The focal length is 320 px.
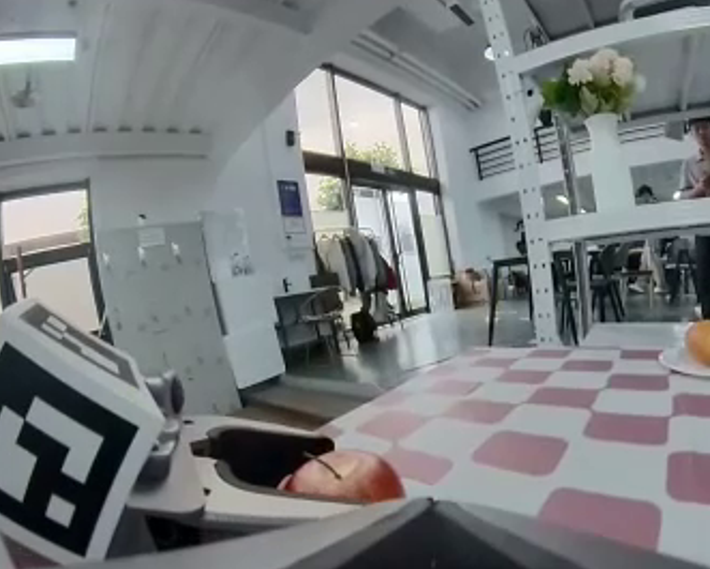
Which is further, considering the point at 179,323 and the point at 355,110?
the point at 355,110

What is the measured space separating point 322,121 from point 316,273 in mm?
2186

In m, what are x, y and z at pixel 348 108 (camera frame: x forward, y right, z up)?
(4.845, -0.188, 2.643)

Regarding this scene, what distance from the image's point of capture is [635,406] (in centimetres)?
25.1

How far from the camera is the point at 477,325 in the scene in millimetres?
3441

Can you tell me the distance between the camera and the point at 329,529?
71 millimetres

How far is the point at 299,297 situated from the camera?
12.015ft

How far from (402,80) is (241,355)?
16.691 feet

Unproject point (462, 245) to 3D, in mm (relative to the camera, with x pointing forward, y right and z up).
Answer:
(5742, 1912, 750)

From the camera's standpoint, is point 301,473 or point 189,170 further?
point 189,170

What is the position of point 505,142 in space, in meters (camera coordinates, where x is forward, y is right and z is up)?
(6.026, 2.870, 3.008)

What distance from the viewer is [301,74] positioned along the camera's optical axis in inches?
92.73

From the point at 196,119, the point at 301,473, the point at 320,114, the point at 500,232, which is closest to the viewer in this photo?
the point at 301,473

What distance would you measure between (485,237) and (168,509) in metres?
6.721

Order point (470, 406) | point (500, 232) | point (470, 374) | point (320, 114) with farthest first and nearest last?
point (500, 232)
point (320, 114)
point (470, 374)
point (470, 406)

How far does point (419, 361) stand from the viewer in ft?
8.262

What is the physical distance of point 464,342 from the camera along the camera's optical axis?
2.806m

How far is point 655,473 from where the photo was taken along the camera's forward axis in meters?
0.148

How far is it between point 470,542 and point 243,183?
3.935 meters

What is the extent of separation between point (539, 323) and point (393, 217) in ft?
15.171

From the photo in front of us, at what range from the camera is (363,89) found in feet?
16.700

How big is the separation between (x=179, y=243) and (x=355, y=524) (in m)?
3.207

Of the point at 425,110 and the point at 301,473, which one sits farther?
the point at 425,110
